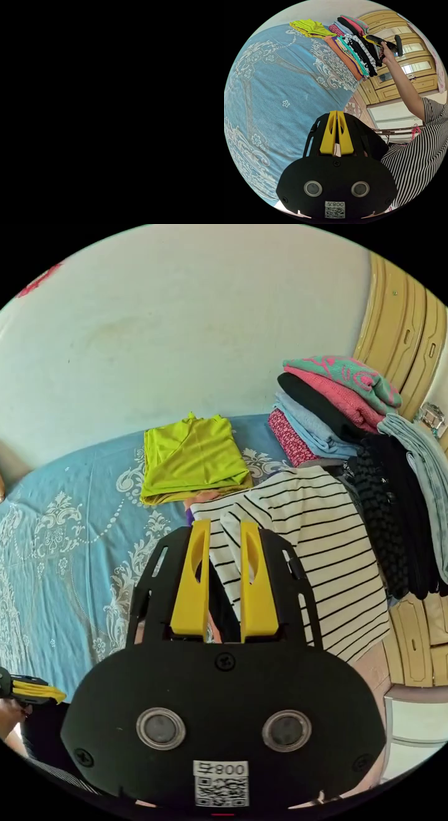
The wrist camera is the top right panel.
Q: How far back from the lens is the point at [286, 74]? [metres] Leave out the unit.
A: 0.316
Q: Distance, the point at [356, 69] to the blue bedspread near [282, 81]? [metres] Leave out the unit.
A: 0.989
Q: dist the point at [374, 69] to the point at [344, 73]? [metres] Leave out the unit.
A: 0.441
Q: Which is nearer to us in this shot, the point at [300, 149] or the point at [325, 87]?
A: point at [300, 149]
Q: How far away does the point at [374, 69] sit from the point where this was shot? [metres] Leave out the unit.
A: 0.731
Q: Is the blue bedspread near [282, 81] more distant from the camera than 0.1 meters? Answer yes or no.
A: yes
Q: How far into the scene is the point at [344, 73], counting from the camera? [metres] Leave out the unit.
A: 0.779
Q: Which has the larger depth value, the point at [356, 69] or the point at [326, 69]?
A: point at [356, 69]
